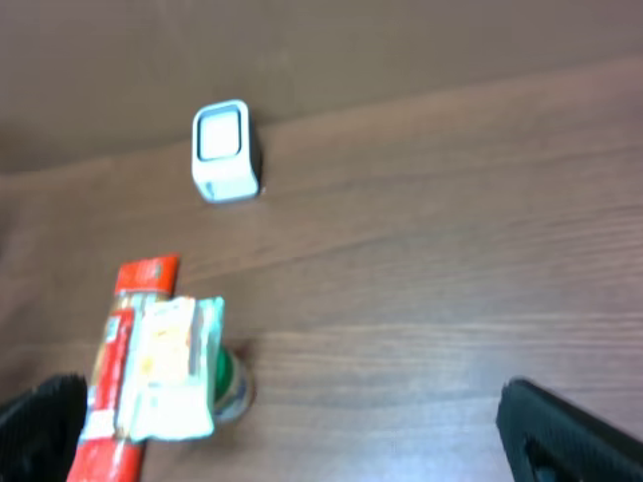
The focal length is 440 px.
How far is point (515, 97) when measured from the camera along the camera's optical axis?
24.48 inches

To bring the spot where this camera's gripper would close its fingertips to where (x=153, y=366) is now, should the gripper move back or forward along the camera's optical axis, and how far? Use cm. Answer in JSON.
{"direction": "forward", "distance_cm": 28.2}

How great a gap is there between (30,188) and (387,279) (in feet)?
2.406

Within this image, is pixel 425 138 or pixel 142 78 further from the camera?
pixel 142 78

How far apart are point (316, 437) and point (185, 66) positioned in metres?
0.551

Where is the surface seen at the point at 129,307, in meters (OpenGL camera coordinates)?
(-0.246, -0.085, -0.541)

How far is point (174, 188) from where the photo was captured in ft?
2.300

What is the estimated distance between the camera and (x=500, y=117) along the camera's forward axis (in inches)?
23.92

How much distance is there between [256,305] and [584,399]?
350 mm

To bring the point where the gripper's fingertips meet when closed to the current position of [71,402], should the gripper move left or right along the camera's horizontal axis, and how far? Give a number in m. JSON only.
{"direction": "left", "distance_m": 0.046}

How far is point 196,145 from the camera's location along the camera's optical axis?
627 millimetres

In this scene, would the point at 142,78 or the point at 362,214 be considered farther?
the point at 142,78

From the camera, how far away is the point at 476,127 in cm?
60.7

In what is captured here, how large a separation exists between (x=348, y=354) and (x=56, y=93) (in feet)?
2.130

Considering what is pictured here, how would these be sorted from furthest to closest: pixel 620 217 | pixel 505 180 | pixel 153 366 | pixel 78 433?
pixel 505 180
pixel 620 217
pixel 153 366
pixel 78 433

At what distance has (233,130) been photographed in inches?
24.27

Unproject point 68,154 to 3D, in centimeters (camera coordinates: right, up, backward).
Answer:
(-50.2, 17.2, -82.8)

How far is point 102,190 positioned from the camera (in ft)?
2.460

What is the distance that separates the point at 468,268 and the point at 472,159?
0.534 feet

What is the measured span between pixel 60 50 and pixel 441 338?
679 mm

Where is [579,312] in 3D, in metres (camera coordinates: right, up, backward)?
(0.254, -0.071, -0.445)

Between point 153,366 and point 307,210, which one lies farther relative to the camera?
point 307,210

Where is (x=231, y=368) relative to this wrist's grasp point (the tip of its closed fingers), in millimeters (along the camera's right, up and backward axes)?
(-84, -93, -333)

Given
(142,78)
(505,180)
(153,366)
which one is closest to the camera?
(153,366)

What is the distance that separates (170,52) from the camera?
63.1 centimetres

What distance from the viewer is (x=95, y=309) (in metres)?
0.602

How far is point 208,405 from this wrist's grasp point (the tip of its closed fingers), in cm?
31.9
